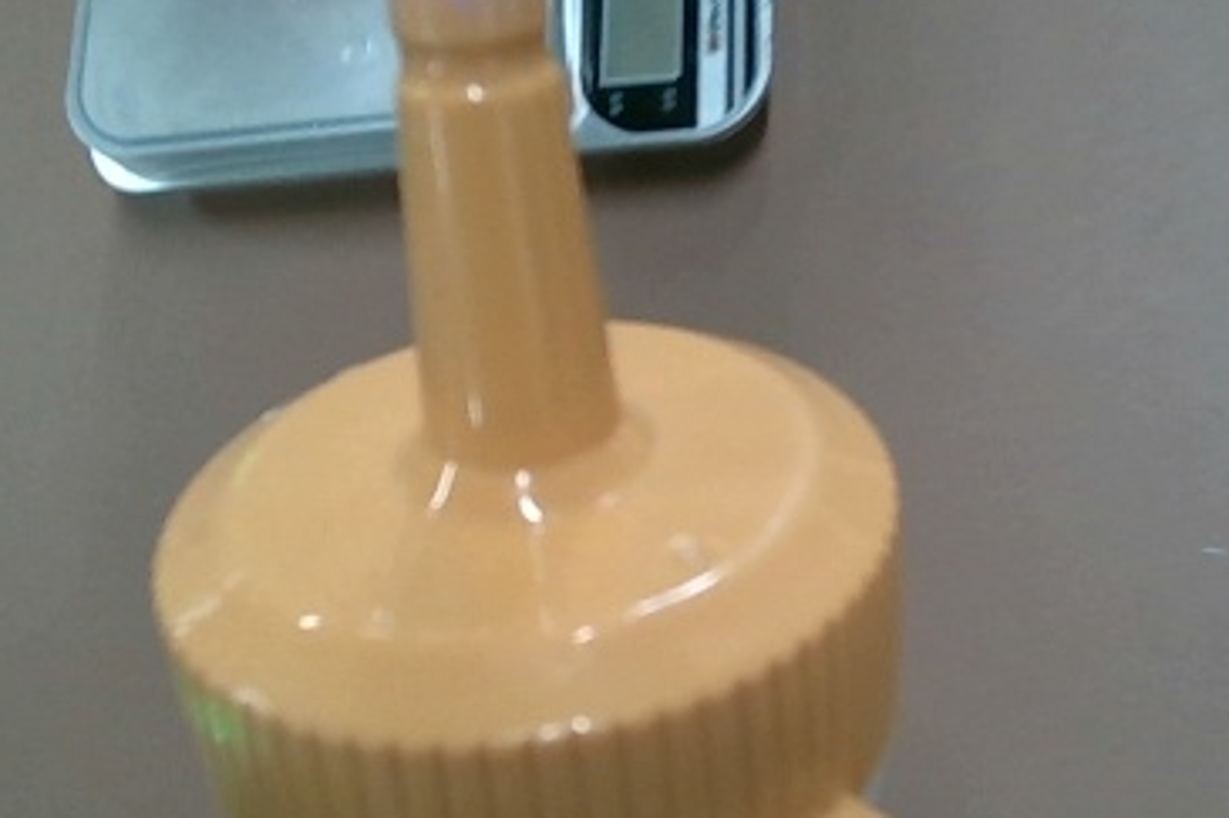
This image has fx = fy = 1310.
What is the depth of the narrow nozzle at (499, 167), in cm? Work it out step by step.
True size ≈ 1.1 cm
Edges: (402, 180), (572, 159)
Size in the image = √((572 - 402)² + (180 - 159)²) = 171 px
Depth = focal length · true size / size in the image = 1310 · 1.1 / 171 = 8.4 cm
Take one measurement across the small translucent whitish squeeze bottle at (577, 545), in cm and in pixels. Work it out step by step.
True size ≈ 4.9 cm
Edges: (159, 549), (896, 542)
Size in the image = √((896 - 159)² + (549 - 542)²) = 737 px
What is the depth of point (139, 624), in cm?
37.0
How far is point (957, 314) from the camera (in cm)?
33.0
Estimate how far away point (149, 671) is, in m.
0.366
